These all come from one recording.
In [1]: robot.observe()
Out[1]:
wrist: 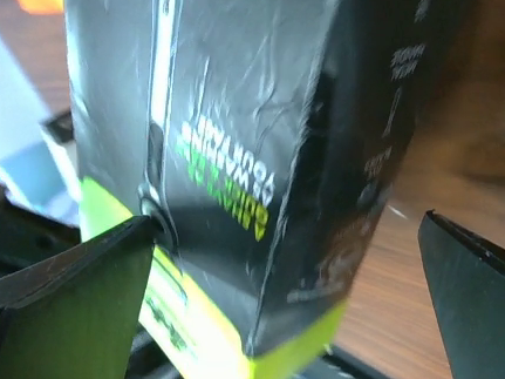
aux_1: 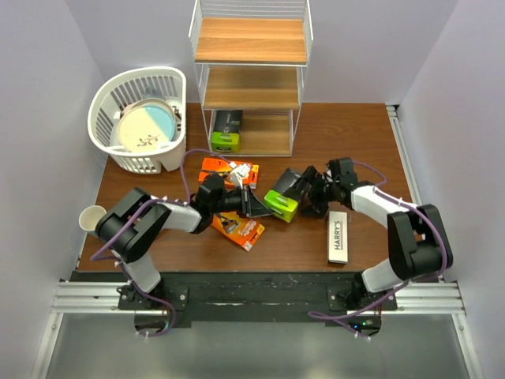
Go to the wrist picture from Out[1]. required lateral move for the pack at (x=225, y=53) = left
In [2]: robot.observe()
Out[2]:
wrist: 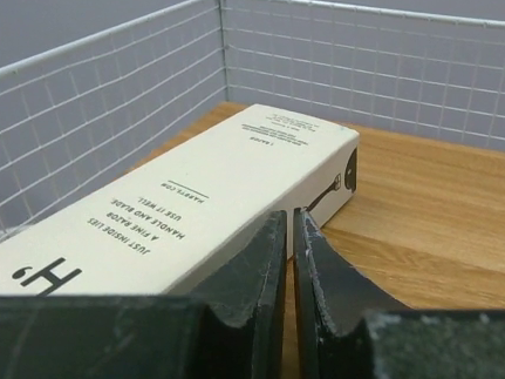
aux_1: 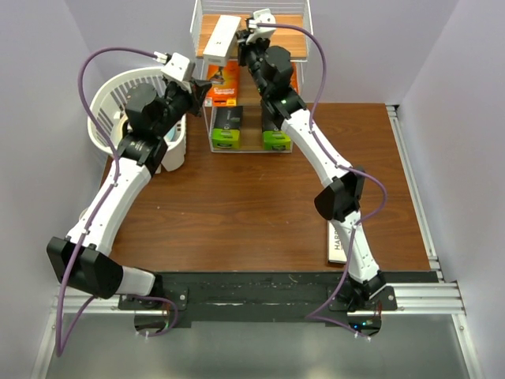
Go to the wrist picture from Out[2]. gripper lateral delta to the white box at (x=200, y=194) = left 28 mm
